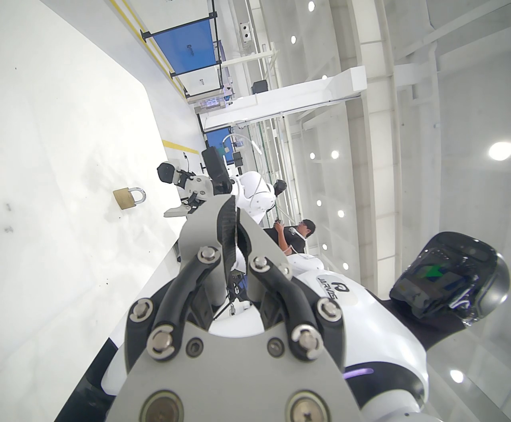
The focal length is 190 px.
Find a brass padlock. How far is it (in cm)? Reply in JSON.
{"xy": [125, 198], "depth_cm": 41.3}
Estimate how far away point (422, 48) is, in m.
2.369
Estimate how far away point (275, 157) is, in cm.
596.2
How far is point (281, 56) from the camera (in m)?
4.802
